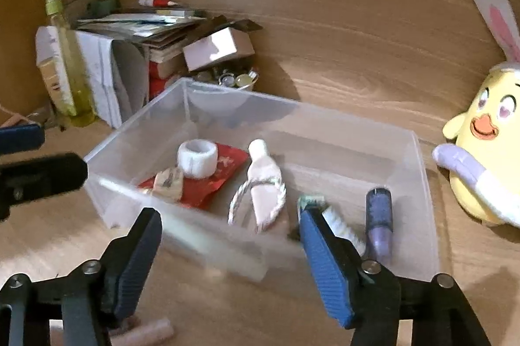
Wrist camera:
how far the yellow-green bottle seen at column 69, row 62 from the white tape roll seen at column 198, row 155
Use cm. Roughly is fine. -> That's roughly 23 cm.
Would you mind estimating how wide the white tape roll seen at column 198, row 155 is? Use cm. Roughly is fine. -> 4 cm, roughly.
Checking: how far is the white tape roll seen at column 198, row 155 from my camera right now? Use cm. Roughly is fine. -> Around 25 cm.
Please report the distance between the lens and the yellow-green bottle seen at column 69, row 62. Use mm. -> That's 311 mm.
